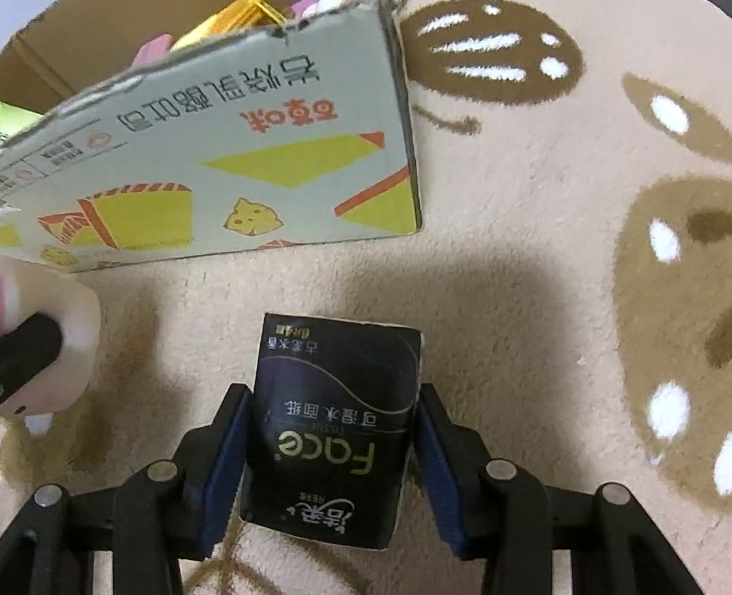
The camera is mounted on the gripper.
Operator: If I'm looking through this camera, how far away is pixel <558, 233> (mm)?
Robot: 153 mm.
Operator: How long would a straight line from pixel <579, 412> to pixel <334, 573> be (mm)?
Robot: 109 mm.
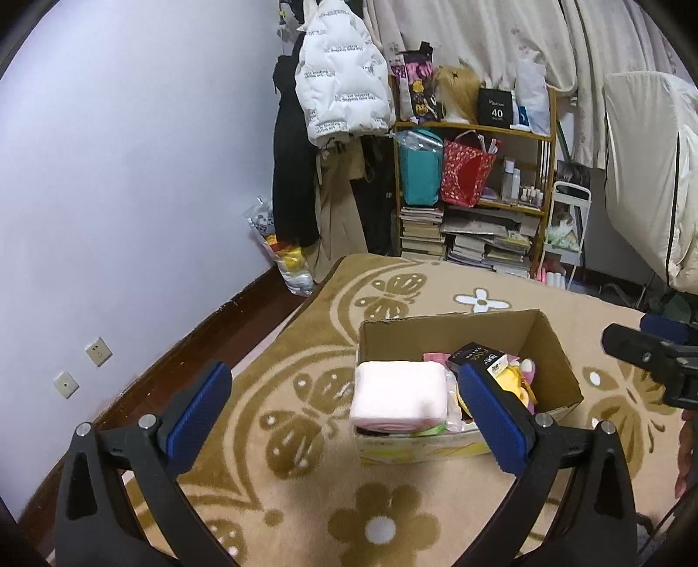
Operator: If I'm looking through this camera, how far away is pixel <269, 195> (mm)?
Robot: 1220 mm.
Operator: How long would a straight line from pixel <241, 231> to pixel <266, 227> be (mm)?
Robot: 135 mm.
